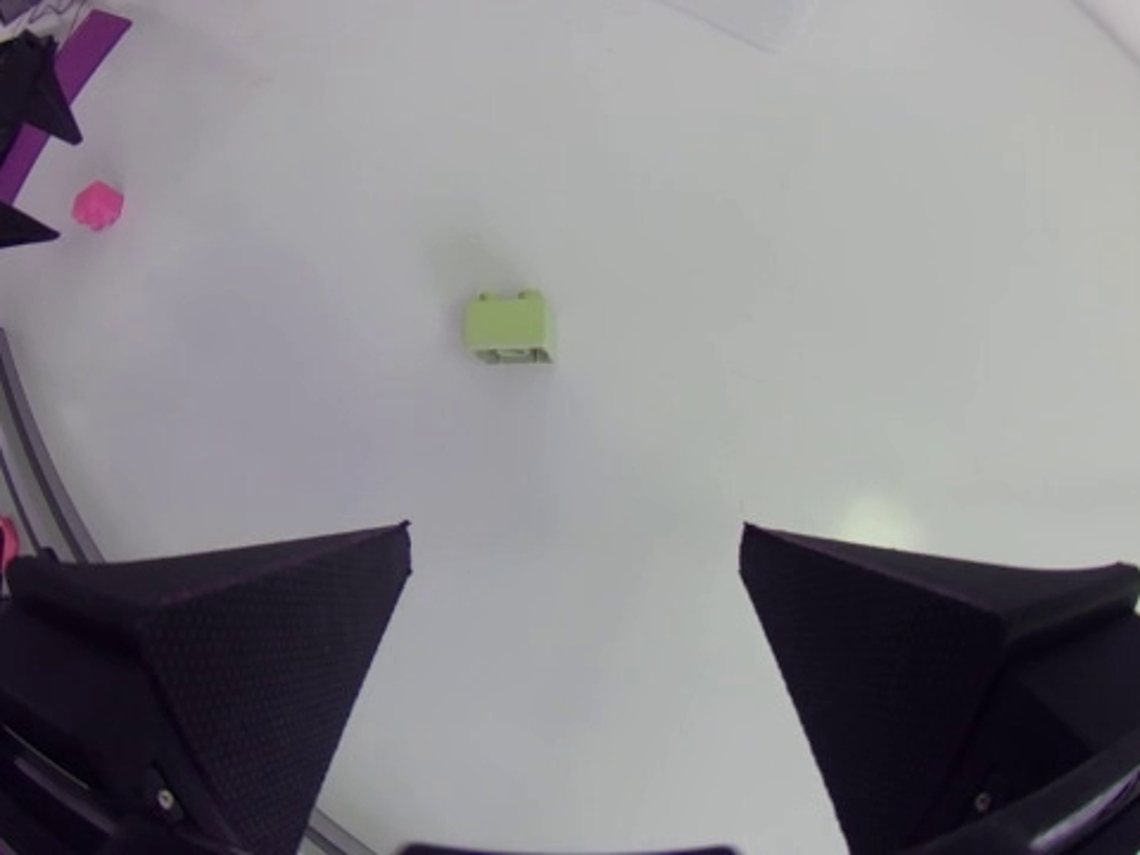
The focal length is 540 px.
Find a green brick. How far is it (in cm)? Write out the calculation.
Location: (509, 324)
Endpoints: (461, 326), (549, 326)
Apparent size = 549 - 461 = 88 px
Actual size ≈ 3.3 cm
Distance = focal length * actual size / apparent size = 540 * 3.3 / 88 = 20.2 cm
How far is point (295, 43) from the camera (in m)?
0.273
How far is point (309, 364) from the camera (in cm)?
23.8
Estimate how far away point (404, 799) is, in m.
0.206
